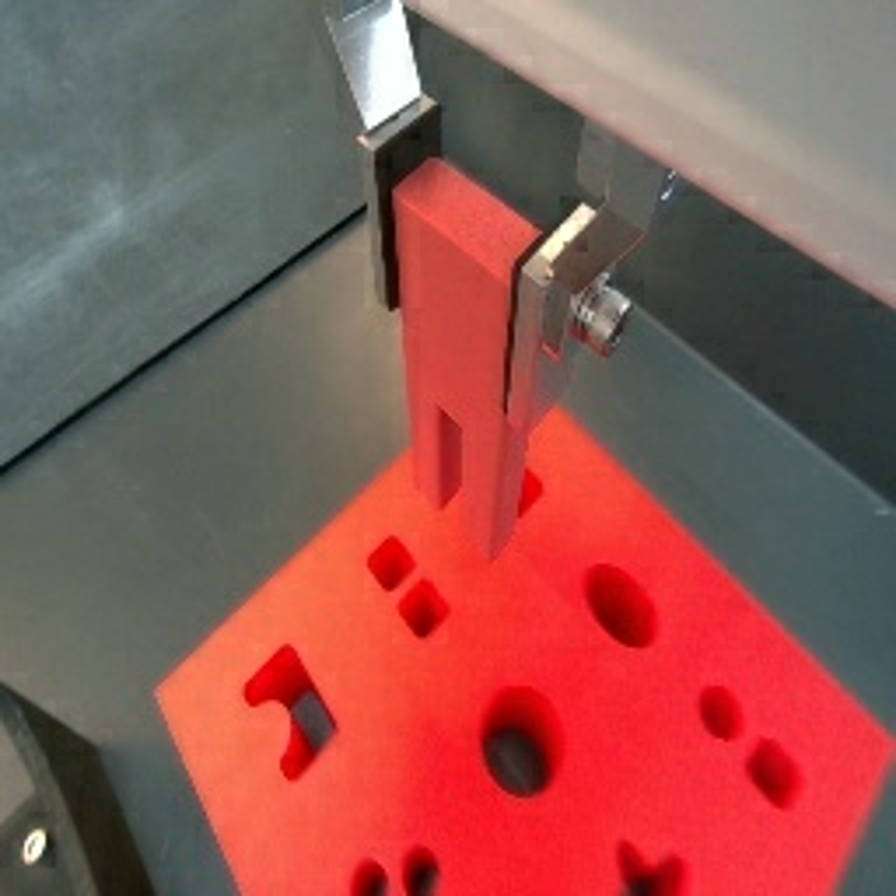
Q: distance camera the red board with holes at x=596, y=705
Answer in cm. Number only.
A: 23.7
